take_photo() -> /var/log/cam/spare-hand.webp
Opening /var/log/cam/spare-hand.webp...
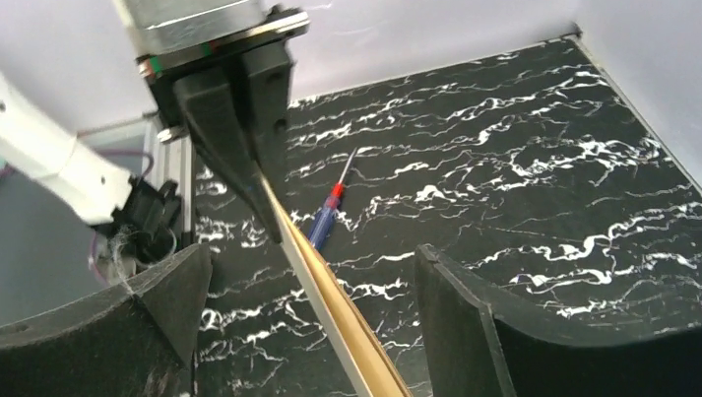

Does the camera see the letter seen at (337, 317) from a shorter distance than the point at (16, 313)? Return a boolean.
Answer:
True
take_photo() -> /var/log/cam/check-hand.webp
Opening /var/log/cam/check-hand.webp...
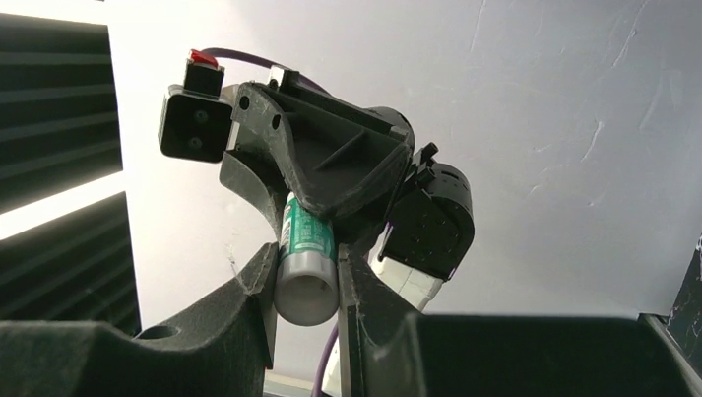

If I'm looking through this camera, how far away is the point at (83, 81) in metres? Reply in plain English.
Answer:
Roughly 2.259 m from the viewpoint.
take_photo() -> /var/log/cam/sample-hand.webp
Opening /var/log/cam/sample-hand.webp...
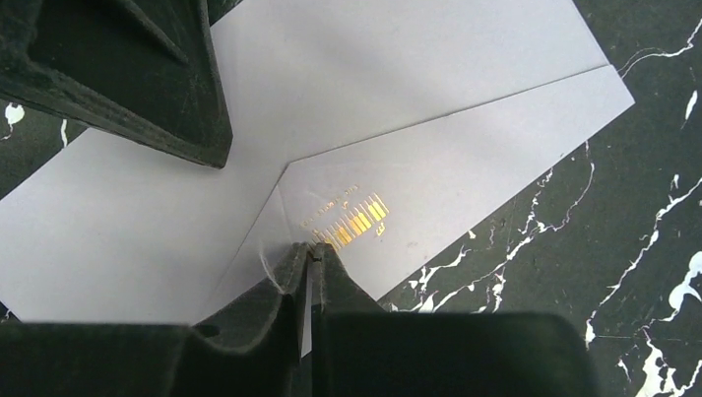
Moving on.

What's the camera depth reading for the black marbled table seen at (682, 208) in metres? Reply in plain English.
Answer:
Around 0.168 m.
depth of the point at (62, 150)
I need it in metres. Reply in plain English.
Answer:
About 0.138 m.
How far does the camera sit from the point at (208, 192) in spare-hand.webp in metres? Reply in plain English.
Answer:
Its depth is about 0.681 m.
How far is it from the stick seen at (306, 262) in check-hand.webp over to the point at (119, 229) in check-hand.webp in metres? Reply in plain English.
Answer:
Best guess: 2.844 m.
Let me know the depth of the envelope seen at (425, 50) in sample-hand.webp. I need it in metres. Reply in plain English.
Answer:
Depth: 0.146 m.
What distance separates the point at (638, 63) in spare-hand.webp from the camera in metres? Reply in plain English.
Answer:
The depth is 0.679 m.
